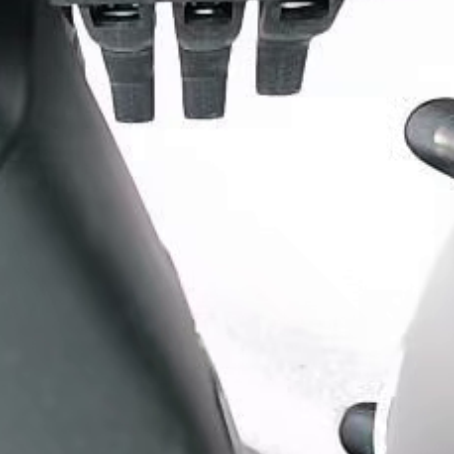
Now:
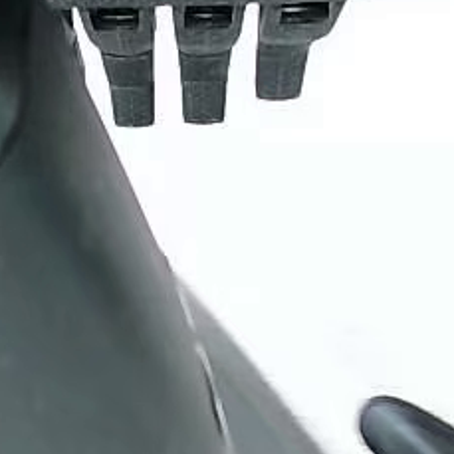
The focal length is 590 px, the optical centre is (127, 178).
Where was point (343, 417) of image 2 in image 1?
[321, 449]
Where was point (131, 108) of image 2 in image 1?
on the gripper
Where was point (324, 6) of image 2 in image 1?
on the gripper
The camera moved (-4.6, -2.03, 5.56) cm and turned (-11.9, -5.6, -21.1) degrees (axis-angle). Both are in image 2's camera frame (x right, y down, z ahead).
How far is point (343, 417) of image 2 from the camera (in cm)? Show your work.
Same point in image 1: (321, 449)
Lens distortion: small
With the camera's turn undone = (321, 449) rotated by (11.9, 5.6, 21.1) degrees = (283, 377)
Shift in x = 283 - 343 = -60 px
Pixels from centre = 283 - 127 = 156 px
Depth = (focal length * move right - pixels from centre * move ahead) / shift = (590 * (-4.6) - 156 * 5.56) / (-60) = (-2714 - 867.36) / (-60) = -3581.36 / (-60) = 59.7 cm
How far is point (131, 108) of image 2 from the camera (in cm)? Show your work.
Same point in image 1: it moves with the camera, so can't triangulate
Depth: about 15.8 cm
